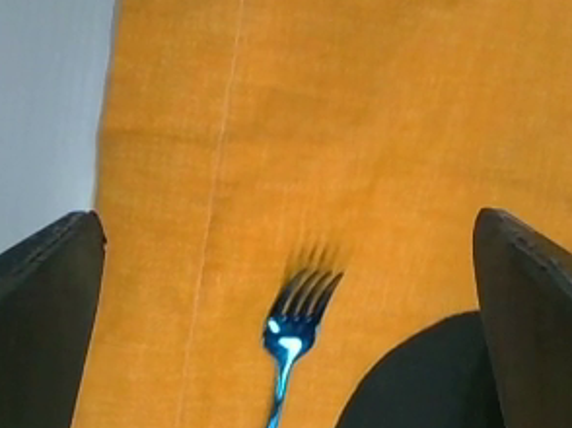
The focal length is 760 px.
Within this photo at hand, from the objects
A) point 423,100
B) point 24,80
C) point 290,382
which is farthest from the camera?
point 290,382

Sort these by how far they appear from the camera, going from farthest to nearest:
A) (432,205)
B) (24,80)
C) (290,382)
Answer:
(290,382) > (432,205) > (24,80)

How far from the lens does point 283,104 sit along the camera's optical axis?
28.7cm

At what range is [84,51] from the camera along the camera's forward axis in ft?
0.887

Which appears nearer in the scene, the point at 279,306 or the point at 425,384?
the point at 279,306

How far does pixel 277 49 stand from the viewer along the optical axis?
10.97 inches

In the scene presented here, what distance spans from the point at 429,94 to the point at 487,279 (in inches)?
6.50

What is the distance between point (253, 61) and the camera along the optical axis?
0.916 ft

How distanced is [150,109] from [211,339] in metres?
0.103

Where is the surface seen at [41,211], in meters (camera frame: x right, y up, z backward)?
(-0.094, 0.001, -0.294)

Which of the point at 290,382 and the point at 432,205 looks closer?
the point at 432,205

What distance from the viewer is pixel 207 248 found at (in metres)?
0.307

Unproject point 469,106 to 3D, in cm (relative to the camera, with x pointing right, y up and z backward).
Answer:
(7.3, 4.3, -29.9)

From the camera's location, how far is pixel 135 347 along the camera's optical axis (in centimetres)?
32.1

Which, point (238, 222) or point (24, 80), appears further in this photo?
point (238, 222)

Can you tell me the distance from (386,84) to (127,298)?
13.4 cm

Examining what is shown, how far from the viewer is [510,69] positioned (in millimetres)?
296

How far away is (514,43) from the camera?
0.956 feet

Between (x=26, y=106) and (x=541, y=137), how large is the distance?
204 millimetres

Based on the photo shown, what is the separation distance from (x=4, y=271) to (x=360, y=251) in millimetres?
222

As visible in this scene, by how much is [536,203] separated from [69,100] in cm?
19.5

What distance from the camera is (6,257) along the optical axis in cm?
11.7

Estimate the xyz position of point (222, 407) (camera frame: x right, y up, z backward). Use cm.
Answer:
(-2.8, -8.4, -34.2)
